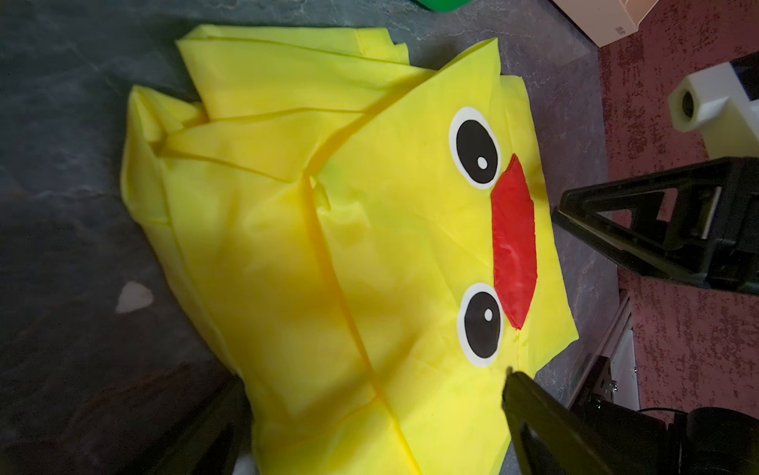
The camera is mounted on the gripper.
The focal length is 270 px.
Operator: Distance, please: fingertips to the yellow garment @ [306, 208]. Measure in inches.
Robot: Looks like 2.6 inches.
